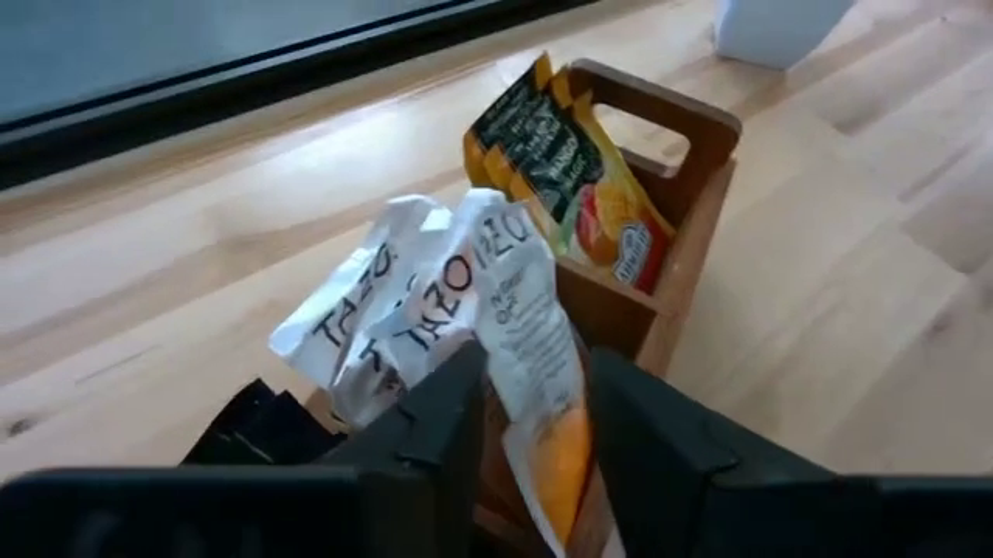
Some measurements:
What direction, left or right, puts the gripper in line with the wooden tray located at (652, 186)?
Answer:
Confirmed: right.
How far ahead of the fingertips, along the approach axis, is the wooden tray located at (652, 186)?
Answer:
4.6 in from the fingertips.
